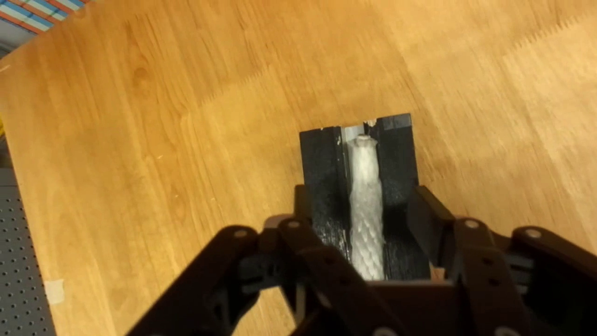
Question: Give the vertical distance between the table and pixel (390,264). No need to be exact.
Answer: roughly 6 centimeters

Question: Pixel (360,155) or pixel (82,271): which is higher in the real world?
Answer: pixel (360,155)

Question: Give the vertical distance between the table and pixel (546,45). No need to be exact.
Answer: roughly 0 centimeters

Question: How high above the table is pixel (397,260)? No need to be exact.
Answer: roughly 6 centimeters

